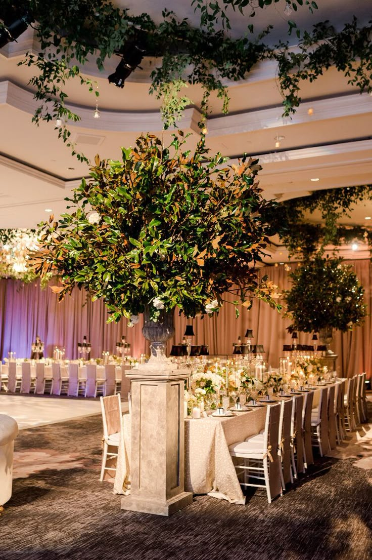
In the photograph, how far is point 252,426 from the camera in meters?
5.79

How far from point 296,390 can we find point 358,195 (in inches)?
141

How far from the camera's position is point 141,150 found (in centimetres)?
430

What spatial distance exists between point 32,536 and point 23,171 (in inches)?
216

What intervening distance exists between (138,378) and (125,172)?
1.65 metres

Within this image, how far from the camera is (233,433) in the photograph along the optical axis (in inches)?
209

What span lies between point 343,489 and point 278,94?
4212 millimetres

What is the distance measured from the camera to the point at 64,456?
6590 mm

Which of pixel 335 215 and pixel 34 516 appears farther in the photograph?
pixel 335 215

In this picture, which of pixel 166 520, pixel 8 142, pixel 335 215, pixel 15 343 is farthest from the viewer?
pixel 15 343

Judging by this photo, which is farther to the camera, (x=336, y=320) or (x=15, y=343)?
(x=15, y=343)

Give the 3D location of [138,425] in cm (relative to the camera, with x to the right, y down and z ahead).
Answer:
(-39, 118, 448)

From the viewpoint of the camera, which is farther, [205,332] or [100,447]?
[205,332]

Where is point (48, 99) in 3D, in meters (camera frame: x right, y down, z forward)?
(-1.39, -1.83, 5.61)

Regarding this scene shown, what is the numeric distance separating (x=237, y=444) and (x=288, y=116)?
3540 millimetres

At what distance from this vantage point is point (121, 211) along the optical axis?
407cm

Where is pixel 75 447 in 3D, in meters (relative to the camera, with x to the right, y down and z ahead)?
(-1.43, 2.17, 7.17)

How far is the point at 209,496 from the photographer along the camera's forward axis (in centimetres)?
486

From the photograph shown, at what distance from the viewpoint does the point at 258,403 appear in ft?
20.9

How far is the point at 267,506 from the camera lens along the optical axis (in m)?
4.69

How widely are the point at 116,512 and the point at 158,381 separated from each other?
109 cm

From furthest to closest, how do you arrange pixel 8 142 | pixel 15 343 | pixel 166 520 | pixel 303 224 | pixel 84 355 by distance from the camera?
pixel 15 343, pixel 84 355, pixel 303 224, pixel 8 142, pixel 166 520

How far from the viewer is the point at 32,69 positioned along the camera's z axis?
570 centimetres
